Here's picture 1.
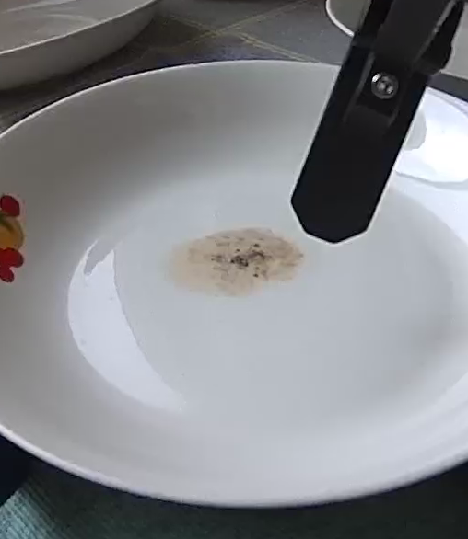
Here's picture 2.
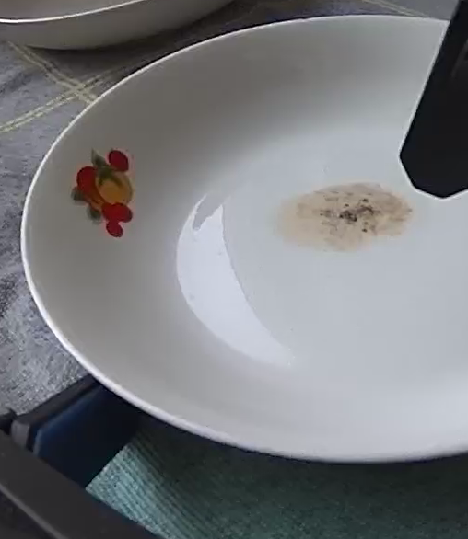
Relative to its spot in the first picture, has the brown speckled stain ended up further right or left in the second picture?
right
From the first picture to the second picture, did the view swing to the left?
yes
